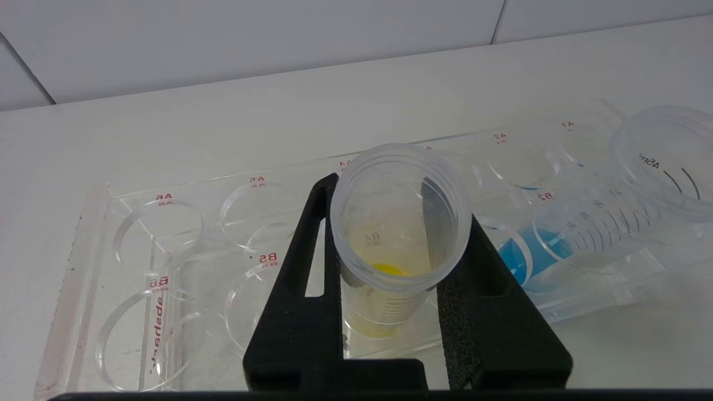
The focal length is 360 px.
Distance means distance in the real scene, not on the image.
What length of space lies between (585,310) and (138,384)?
0.230 metres

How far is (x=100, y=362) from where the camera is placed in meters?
0.175

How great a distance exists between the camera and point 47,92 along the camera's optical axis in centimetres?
28.4

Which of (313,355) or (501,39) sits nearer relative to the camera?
(313,355)

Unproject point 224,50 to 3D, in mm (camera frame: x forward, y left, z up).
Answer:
(292, 105, 120)

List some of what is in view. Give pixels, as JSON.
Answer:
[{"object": "clear rack", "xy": [167, 234]}]

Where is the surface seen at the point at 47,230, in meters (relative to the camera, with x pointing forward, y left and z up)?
(0.220, 0.189, -0.020)

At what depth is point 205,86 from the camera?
0.308m

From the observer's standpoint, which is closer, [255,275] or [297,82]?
[255,275]

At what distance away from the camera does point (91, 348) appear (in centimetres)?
17.9

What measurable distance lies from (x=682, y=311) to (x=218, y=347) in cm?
24.7

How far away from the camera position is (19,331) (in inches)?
7.21

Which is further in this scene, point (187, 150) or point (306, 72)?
point (306, 72)

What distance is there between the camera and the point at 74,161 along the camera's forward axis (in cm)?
25.5

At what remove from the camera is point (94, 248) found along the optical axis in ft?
0.699

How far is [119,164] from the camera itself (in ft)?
0.834

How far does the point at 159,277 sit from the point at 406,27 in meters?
0.274

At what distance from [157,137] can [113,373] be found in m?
0.166
